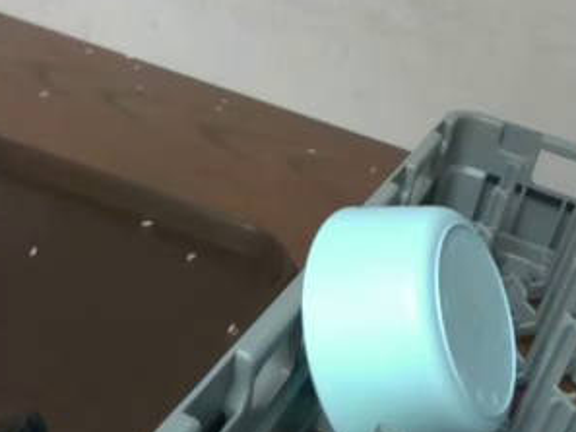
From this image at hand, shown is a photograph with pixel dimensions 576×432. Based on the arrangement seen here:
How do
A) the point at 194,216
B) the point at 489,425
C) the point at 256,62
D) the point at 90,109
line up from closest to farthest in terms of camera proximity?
the point at 489,425 → the point at 194,216 → the point at 90,109 → the point at 256,62

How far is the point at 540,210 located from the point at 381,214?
0.233m

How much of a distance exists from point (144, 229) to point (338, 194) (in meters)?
0.166

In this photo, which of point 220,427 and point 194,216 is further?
point 194,216

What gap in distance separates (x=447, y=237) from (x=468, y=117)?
0.226 metres

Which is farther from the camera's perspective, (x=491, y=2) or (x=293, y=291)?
(x=491, y=2)

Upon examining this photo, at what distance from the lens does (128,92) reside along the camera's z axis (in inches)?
25.31

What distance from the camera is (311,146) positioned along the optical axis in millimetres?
597

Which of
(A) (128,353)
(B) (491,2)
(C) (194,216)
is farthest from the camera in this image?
(B) (491,2)

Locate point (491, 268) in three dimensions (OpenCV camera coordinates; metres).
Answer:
(0.094, 0.024, 0.279)

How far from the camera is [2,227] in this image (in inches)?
16.33

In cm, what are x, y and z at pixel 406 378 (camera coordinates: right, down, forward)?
(4.2, 5.8, 21.8)

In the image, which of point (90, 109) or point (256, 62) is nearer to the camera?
point (90, 109)

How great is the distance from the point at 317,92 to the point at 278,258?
280mm

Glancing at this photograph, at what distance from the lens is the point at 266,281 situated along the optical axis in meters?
0.402

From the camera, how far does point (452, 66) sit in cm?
57.5

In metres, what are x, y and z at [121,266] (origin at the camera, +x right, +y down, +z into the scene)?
(-0.099, 0.031, 0.398)

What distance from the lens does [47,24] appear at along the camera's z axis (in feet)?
2.524

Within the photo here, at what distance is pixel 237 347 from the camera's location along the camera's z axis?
8.32 inches

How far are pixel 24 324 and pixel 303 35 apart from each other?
0.401m

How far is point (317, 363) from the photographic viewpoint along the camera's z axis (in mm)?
226

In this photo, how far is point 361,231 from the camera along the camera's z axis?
249 mm

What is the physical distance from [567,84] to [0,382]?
483 millimetres
